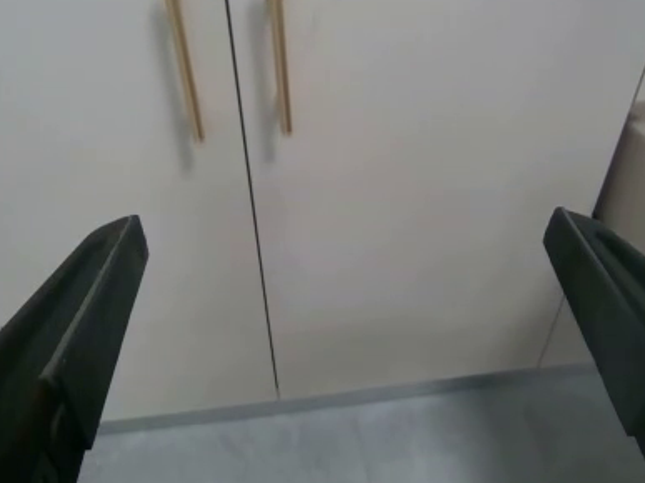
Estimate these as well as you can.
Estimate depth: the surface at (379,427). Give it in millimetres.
roughly 888 mm
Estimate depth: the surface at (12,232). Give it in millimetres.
roughly 536 mm
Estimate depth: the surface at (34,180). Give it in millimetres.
roughly 505 mm
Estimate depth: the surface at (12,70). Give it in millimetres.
roughly 442 mm
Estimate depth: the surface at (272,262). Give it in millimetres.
roughly 625 mm
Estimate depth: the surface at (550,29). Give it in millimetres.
roughly 509 mm
